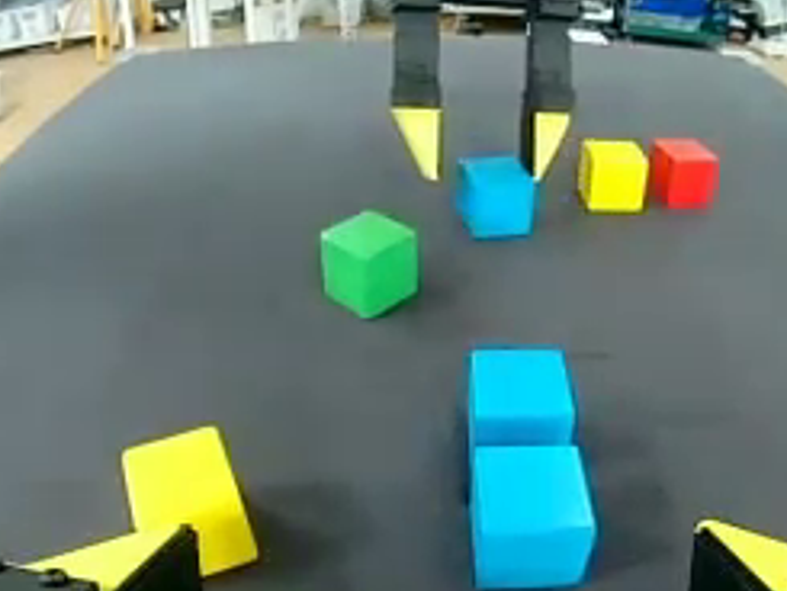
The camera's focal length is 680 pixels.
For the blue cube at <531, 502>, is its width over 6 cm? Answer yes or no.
No
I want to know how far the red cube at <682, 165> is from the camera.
Somewhere near 36.0 cm.
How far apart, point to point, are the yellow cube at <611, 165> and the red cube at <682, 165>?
About 4.4 cm apart.
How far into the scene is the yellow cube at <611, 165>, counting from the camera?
35.1 cm or so.
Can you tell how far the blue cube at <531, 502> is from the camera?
That's 17.1 cm.
